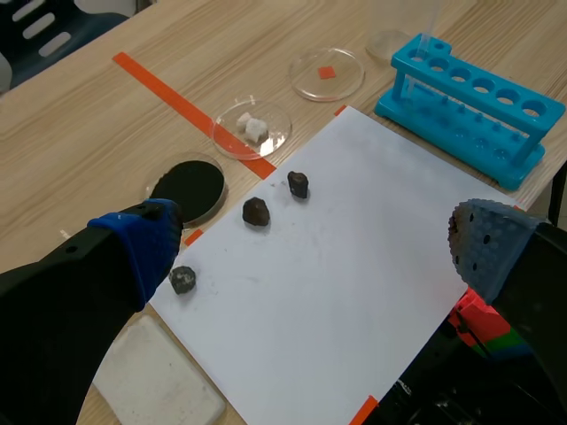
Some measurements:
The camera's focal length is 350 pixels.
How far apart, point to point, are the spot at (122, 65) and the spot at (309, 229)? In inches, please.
14.7 in
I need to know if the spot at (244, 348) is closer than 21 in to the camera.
yes
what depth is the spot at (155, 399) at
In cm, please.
25.6 cm
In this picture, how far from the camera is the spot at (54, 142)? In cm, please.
42.3 cm
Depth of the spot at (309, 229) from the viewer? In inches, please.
12.9 in
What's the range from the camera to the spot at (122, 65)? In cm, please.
48.4 cm
